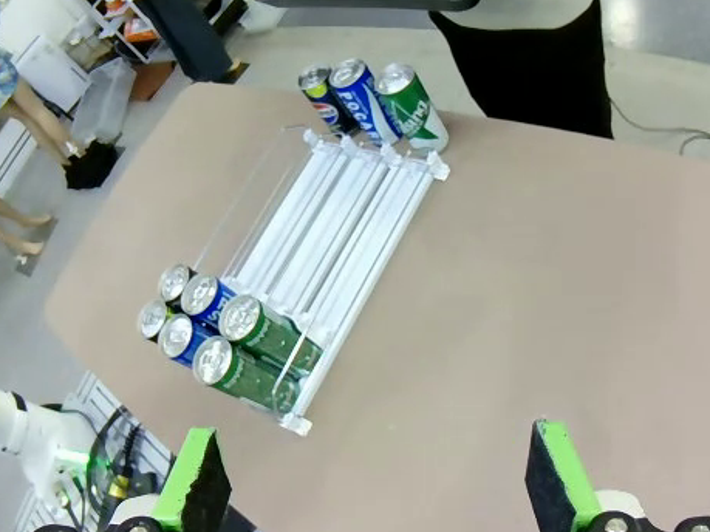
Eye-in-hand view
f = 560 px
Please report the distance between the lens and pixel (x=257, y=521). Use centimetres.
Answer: 61.5
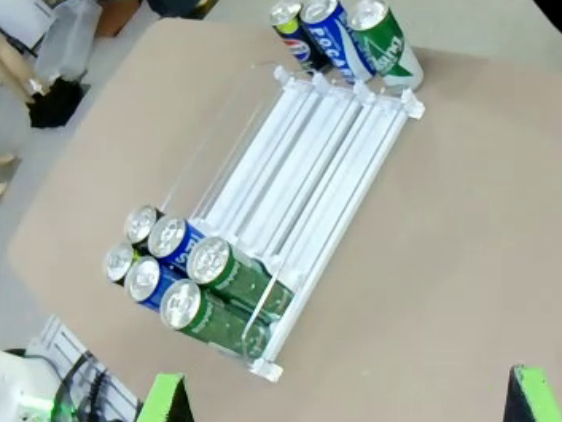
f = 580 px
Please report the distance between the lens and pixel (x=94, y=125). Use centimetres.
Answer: 112.5
